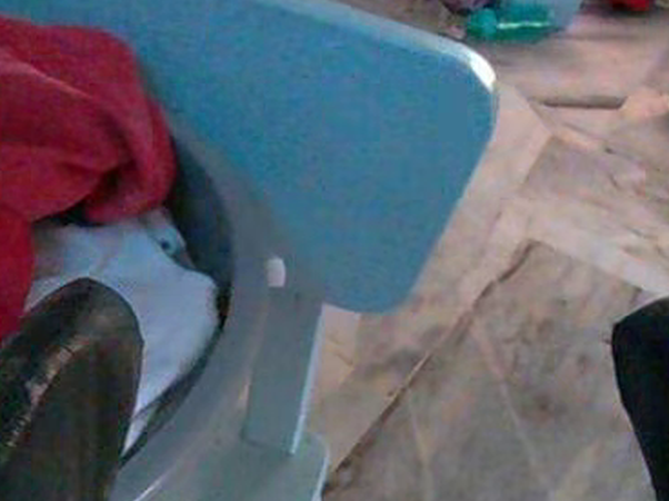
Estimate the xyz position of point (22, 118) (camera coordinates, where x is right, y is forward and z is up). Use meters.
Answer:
(-0.135, 0.315, 0.057)

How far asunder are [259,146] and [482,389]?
0.680m

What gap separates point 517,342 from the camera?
1.083 meters

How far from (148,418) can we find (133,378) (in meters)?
0.181

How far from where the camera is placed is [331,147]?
16.93 inches

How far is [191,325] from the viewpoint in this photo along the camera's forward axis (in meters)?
0.315

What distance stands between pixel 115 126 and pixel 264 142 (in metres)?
0.123

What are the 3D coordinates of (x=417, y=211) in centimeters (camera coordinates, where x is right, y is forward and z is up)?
(4.9, 43.3, 2.3)

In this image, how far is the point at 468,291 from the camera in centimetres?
114.0

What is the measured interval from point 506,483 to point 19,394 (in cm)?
93.5

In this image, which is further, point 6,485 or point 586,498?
point 586,498

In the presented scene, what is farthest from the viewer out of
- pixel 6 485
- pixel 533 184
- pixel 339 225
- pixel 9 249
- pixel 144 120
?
pixel 533 184

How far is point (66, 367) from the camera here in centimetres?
7.6

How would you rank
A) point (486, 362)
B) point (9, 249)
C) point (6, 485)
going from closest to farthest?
point (6, 485), point (9, 249), point (486, 362)

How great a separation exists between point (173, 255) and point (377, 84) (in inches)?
5.74

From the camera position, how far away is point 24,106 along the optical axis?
31.8 centimetres

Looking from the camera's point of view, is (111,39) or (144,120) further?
(111,39)

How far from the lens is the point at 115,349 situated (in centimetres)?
9.2

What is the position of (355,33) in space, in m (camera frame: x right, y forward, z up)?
(0.011, 0.400, 0.118)

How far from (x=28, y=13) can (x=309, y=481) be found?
39.7 centimetres

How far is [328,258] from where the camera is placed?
18.67 inches

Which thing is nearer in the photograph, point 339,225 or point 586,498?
point 339,225

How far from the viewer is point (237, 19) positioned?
41.2 centimetres
